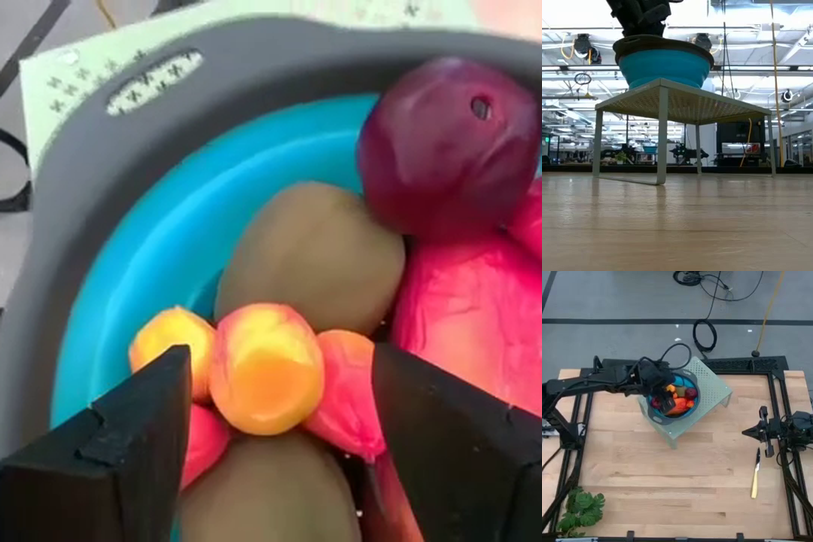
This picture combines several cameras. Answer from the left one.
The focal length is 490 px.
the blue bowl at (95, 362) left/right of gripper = left
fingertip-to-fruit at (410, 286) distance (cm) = 6
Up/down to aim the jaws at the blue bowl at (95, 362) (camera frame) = down
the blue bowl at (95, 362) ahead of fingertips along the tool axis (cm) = 3
